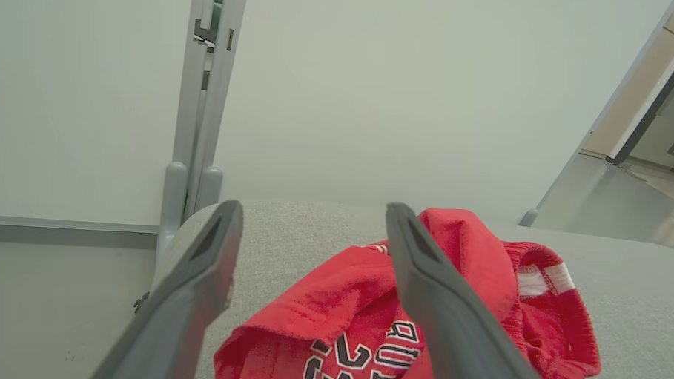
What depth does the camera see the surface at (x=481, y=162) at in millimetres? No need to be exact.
Approximately 939 millimeters.
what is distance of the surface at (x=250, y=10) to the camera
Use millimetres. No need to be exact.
Approximately 578 millimeters.
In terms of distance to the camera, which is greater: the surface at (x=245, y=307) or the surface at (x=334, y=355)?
The surface at (x=245, y=307).
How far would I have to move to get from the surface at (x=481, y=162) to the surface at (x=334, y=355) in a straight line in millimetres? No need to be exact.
Approximately 844 millimeters.
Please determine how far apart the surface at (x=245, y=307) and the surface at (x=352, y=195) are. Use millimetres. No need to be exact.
Approximately 571 millimeters.
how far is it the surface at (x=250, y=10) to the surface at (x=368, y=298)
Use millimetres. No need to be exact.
Approximately 537 millimeters.
